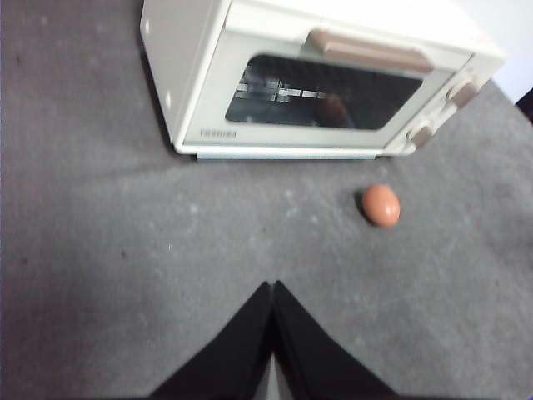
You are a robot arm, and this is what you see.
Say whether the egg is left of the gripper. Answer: no
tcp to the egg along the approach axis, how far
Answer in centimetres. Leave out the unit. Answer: 34
